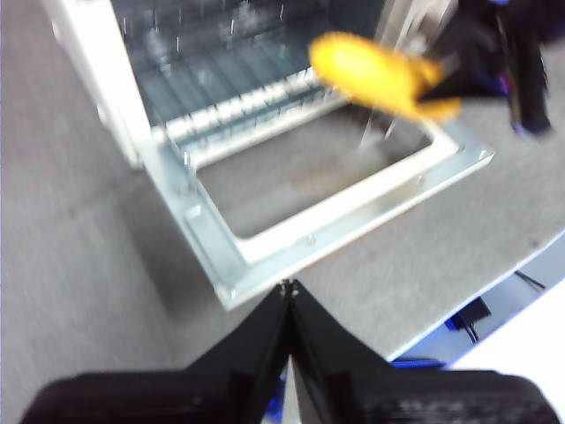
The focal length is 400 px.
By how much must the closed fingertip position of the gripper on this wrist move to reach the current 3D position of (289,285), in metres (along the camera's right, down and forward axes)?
(-0.001, -0.007, 0.001)

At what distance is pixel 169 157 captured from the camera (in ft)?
1.158

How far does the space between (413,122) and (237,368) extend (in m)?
0.424

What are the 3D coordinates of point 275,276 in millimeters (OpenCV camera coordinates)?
(-10, 48, 300)

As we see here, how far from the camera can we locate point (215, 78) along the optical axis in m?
0.377

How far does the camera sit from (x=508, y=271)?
377 millimetres

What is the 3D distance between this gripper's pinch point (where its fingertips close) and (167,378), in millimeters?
70

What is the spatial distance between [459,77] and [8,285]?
0.379 m

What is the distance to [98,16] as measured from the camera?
9.21 inches

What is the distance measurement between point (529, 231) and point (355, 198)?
0.193 m

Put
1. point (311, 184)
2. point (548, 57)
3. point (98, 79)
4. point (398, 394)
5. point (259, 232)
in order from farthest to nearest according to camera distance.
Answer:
point (548, 57), point (311, 184), point (259, 232), point (98, 79), point (398, 394)

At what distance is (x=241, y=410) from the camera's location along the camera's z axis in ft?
0.207

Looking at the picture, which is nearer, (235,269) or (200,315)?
(235,269)

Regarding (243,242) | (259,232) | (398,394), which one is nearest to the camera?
(398,394)

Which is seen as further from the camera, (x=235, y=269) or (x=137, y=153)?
(x=137, y=153)

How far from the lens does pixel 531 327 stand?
1.174 feet

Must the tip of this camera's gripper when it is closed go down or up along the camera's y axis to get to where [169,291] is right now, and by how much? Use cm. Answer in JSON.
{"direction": "down", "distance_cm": 3.6}

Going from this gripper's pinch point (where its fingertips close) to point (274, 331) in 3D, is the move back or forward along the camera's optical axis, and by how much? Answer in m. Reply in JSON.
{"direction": "back", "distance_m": 0.028}

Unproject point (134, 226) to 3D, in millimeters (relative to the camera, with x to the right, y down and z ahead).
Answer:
(-139, 13, 362)

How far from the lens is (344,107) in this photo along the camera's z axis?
1.490 ft

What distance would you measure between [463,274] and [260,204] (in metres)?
0.200

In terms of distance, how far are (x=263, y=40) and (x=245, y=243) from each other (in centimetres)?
22.8

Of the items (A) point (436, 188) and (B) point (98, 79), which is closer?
(B) point (98, 79)

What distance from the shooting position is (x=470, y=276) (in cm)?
37.1

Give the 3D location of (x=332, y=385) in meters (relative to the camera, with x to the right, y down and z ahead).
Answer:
(0.007, 0.028, 0.064)

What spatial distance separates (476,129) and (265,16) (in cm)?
26.4

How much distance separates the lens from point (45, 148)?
39.0 centimetres
